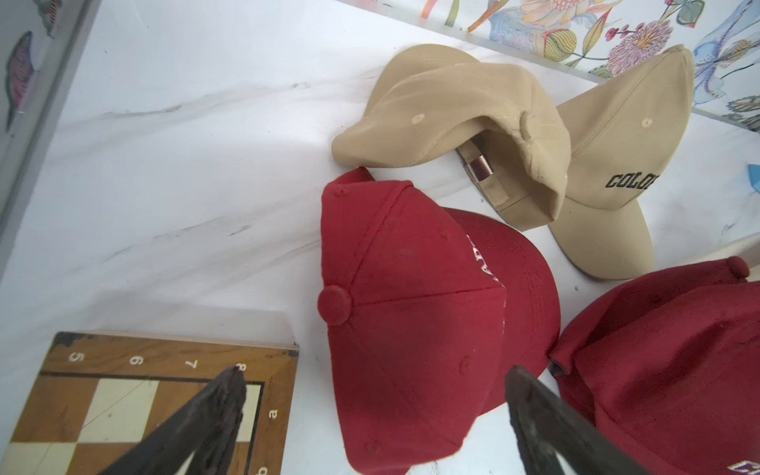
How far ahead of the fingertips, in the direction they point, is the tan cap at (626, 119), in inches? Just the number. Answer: 7.9
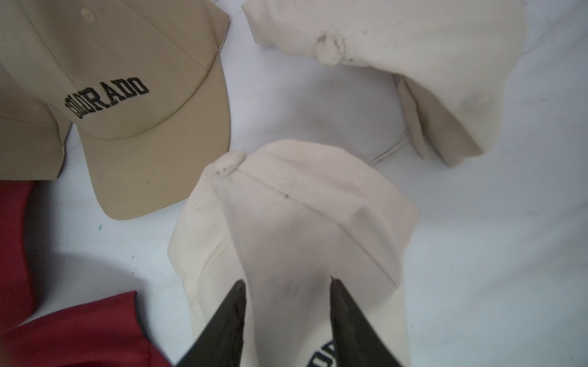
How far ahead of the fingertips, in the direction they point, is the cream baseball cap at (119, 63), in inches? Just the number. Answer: 4.8
